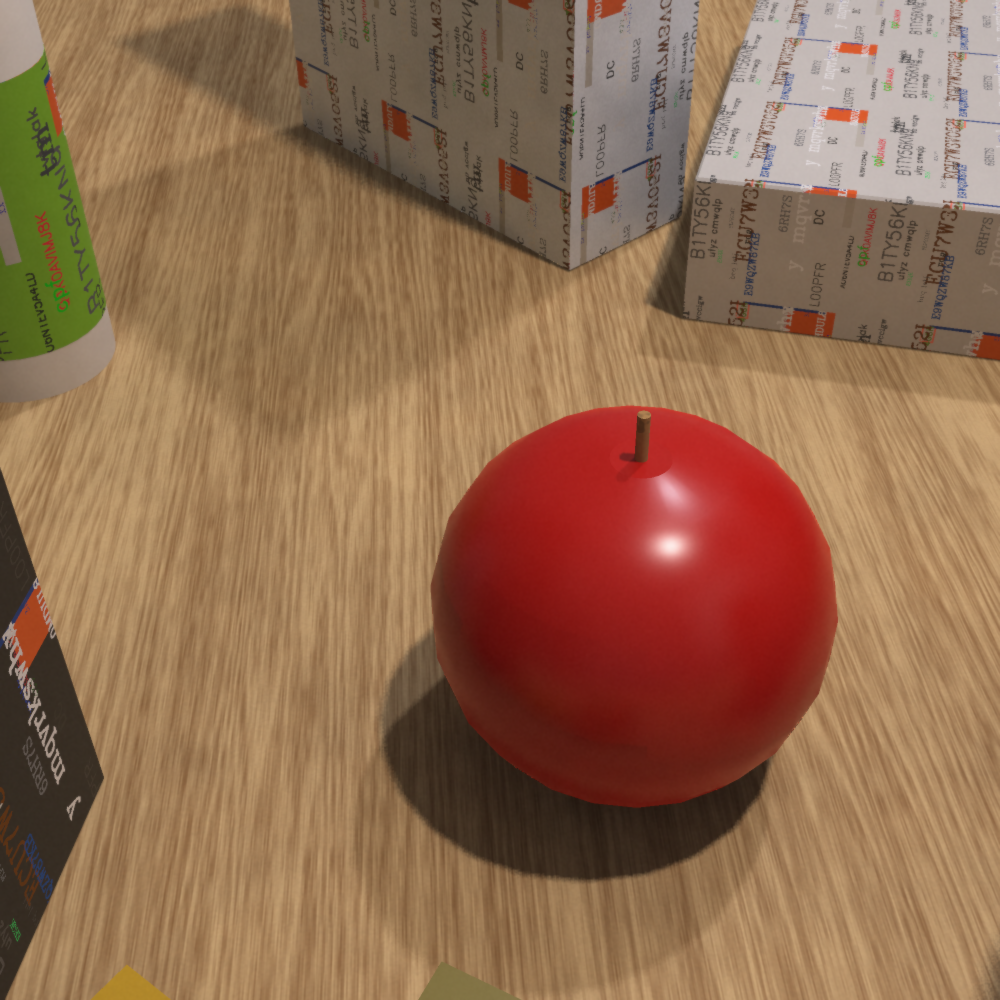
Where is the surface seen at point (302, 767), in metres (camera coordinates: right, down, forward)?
(-0.043, 0.058, 0.288)

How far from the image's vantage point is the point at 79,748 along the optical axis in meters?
0.27

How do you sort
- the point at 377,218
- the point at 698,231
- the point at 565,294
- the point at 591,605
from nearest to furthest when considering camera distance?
the point at 591,605 → the point at 698,231 → the point at 565,294 → the point at 377,218

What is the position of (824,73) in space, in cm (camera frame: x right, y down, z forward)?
(11.0, -14.5, 44.7)

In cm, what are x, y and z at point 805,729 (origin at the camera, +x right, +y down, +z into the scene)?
(6.8, 5.1, 29.4)

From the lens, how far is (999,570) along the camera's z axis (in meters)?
0.33

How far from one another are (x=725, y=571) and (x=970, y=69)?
0.29m

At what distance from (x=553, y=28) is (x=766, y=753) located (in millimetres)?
243

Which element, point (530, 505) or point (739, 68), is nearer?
point (530, 505)

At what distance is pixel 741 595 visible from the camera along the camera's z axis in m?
0.23

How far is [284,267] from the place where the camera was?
451mm

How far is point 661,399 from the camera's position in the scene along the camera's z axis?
1.277ft

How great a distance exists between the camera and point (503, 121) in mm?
436

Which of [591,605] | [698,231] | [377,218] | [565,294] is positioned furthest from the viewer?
[377,218]

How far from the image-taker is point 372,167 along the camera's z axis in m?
0.51

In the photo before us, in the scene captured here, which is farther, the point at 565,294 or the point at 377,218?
the point at 377,218

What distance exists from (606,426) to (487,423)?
12.7 centimetres

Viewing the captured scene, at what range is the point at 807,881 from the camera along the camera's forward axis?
0.26 metres

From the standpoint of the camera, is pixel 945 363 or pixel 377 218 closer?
pixel 945 363

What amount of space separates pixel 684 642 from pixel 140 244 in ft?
1.00

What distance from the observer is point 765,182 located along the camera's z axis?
38.7cm

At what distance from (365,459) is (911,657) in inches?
6.11

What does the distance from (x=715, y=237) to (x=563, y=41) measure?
75 millimetres
